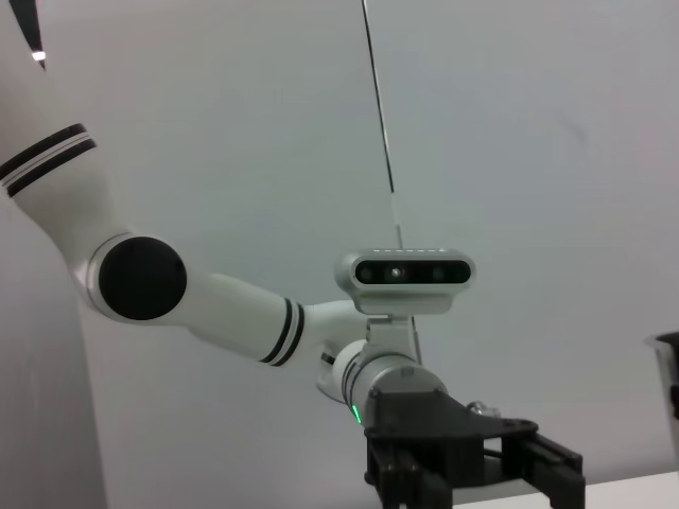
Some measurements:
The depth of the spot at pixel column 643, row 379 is 30.6 inches.
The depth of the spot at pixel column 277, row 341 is 19.8 inches.
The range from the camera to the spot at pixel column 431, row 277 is 18.0 inches.
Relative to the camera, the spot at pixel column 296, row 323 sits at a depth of 20.1 inches.
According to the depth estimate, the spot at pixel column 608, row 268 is 30.5 inches from the camera.
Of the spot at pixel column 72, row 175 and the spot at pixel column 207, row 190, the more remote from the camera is the spot at pixel column 207, row 190.
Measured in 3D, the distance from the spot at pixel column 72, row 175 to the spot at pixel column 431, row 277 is 10.1 inches.
